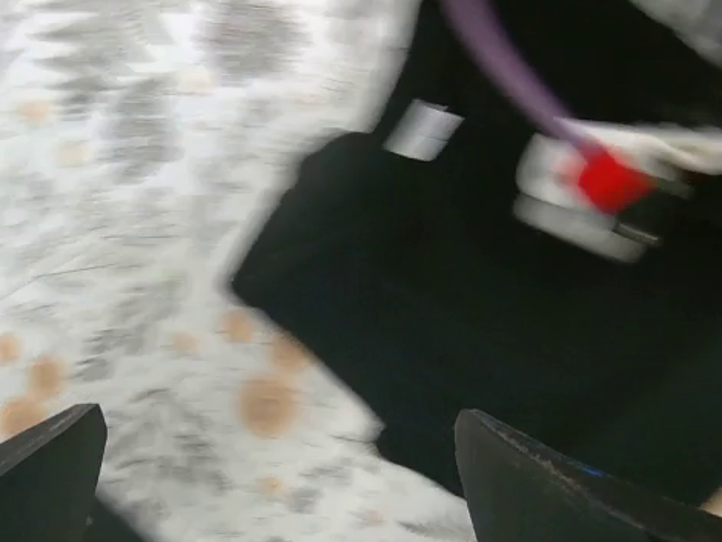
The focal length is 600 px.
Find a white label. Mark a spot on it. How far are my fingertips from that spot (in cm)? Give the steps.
Where the fingertips would meet: at (277, 420), depth: about 14.9 cm
White label: at (426, 126), depth: about 35.1 cm
Forward = object depth - fingertip depth = 35.1 - 14.9 = 20.2 cm
Right of the fingertips: about 8.5 cm
Down from the fingertips: about -14.7 cm
Total distance = sqrt(forward^2 + right^2 + down^2) = sqrt(20.2^2 + 8.5^2 + (-14.7)^2) = 26.4 cm
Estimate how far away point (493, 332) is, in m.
0.345
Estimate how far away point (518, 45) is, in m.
0.330
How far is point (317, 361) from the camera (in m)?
0.373
